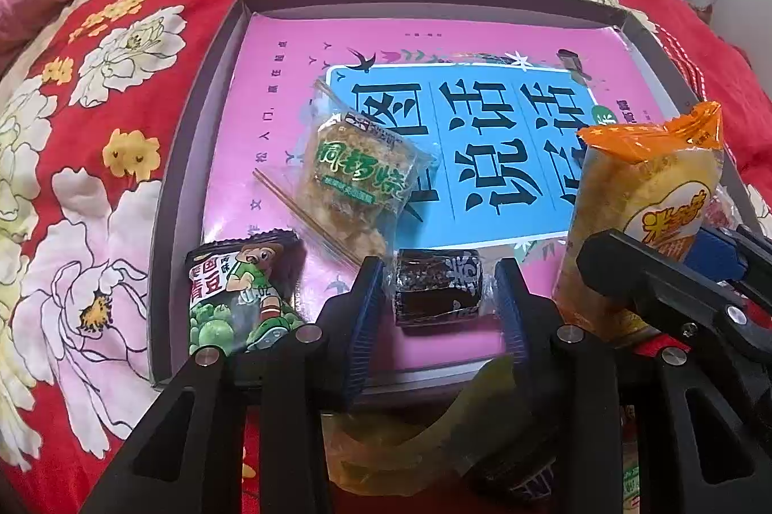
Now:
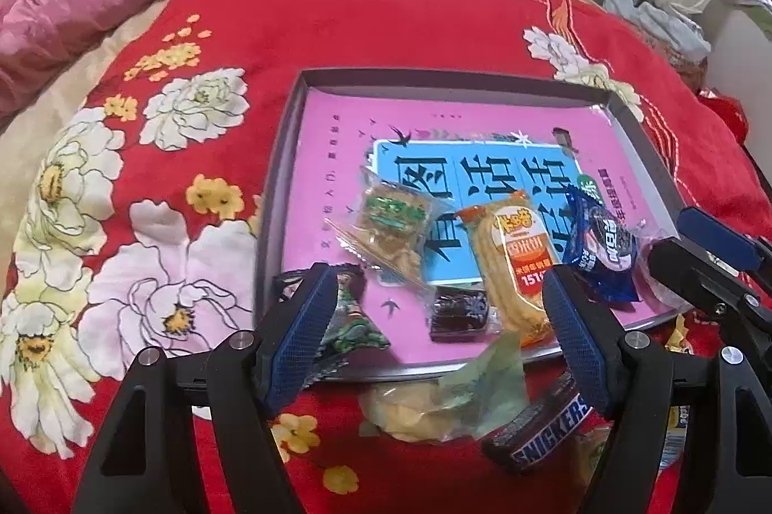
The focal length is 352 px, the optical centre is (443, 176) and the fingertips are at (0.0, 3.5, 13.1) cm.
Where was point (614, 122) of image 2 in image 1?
[632, 48]
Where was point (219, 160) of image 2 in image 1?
[139, 110]
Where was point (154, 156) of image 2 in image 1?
[77, 116]
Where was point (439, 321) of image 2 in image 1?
[407, 299]
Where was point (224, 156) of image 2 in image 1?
[146, 104]
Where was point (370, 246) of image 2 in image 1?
[315, 204]
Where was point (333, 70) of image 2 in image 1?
out of view
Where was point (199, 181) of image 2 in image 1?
[115, 137]
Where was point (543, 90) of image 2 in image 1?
[545, 6]
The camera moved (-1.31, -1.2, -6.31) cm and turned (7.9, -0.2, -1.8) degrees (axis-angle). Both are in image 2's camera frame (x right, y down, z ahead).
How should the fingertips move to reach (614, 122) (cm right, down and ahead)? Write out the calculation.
In image 1: (632, 48)
Lens distortion: too large to triangulate
Depth by eye ≈ 31.6 cm
Right of the camera ≈ 17.0 cm
Down from the camera ≈ -5.4 cm
From the fingertips = (right, down, depth) − fingertips = (17.0, -5.4, 31.6) − (0.0, 3.5, 13.1) = (17.0, -8.9, 18.5) cm
Is that point where the fingertips would close? no
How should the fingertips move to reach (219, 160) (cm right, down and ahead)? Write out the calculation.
In image 1: (139, 110)
Lens distortion: too large to triangulate
Depth by eye ≈ 20.4 cm
Right of the camera ≈ -15.3 cm
Down from the camera ≈ -1.1 cm
From the fingertips = (right, down, depth) − fingertips = (-15.3, -1.1, 20.4) − (0.0, 3.5, 13.1) = (-15.3, -4.6, 7.3) cm
Is that point where the fingertips would close? no
